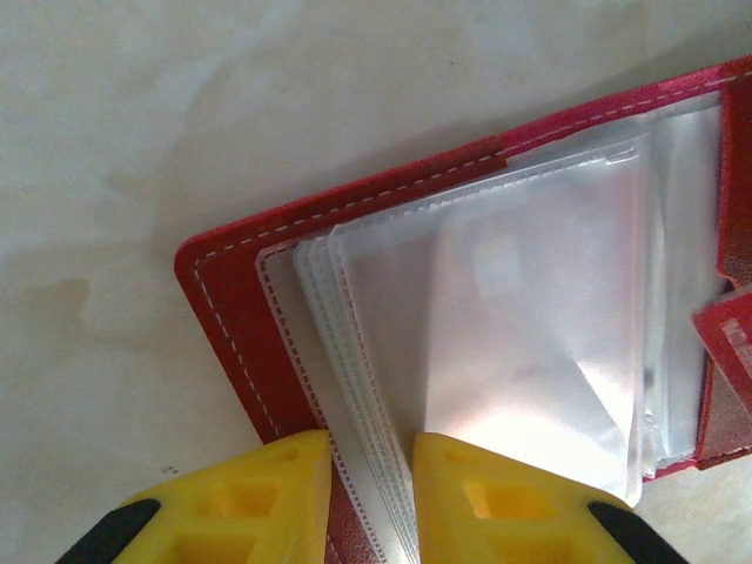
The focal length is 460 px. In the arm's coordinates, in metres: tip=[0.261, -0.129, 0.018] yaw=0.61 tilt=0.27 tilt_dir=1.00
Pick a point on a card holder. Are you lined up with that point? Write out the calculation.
Card holder: pixel (236, 306)
Spot straight below the gripper: (371, 453)
Offset right in the image: about -0.023 m
Offset up in the image: about 0.034 m
Image right, in the arm's axes = (cos(yaw), sin(yaw)) = (cos(0.61), sin(0.61)) = (0.820, 0.573)
Image up, in the arm's axes = (-sin(yaw), cos(yaw)) = (-0.573, 0.820)
Move = offset right * image right + offset up * image up = -0.023 * (0.820, 0.573) + 0.034 * (-0.573, 0.820) = (-0.038, 0.015) m
Target = tip + move = (0.261, -0.129) + (-0.038, 0.015) = (0.223, -0.114) m
Distance to move = sqrt((-0.038)^2 + 0.015^2) = 0.041 m
Lined up (within 0.02 m)? 0.041 >= 0.02, so no
